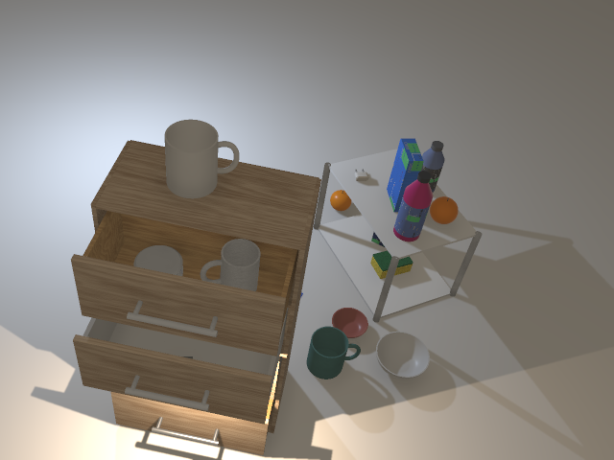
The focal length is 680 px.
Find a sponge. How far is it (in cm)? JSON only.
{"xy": [383, 263], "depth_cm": 189.8}
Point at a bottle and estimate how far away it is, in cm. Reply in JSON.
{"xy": [413, 208], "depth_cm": 160.3}
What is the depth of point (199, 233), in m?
1.216
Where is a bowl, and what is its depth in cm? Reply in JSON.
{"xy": [402, 355], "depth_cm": 174.2}
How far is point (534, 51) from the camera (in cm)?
292.6
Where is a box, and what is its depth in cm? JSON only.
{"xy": [404, 171], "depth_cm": 166.1}
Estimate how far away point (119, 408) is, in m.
1.463
